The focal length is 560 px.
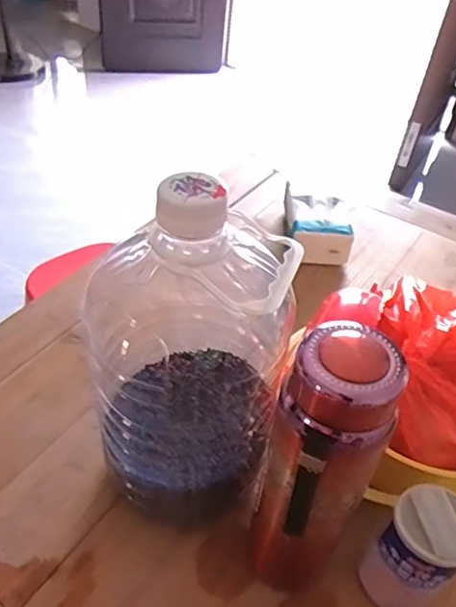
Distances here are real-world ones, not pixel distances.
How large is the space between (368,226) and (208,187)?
587 mm

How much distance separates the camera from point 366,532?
0.518m

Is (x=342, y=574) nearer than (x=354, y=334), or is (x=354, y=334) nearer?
(x=354, y=334)

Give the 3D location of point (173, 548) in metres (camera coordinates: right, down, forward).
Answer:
(-0.053, 0.238, 0.522)

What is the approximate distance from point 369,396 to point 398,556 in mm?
191

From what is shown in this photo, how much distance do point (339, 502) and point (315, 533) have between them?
1.96 inches

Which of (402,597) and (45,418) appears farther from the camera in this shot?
(45,418)

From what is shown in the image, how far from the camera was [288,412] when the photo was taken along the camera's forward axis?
37.5cm

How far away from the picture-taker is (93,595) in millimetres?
487

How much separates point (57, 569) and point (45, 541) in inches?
1.25

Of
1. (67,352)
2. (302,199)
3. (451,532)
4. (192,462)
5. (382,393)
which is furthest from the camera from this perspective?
(302,199)

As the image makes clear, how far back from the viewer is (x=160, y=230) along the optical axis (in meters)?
0.393

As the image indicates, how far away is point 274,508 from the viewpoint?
44.2 cm

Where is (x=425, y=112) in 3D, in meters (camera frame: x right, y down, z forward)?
(0.885, -0.857, 2.641)

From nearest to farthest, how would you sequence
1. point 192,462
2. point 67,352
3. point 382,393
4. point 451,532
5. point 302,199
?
1. point 382,393
2. point 451,532
3. point 192,462
4. point 67,352
5. point 302,199

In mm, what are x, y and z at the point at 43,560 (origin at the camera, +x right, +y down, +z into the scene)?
(-175, 245, 505)

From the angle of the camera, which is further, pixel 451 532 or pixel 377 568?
pixel 377 568

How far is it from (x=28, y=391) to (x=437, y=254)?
654 mm

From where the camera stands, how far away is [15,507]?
544 mm

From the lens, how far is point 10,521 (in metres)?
0.533

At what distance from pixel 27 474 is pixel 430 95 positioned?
2.560 m

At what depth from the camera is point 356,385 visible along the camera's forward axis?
335 millimetres

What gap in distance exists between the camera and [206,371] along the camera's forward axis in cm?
56.1
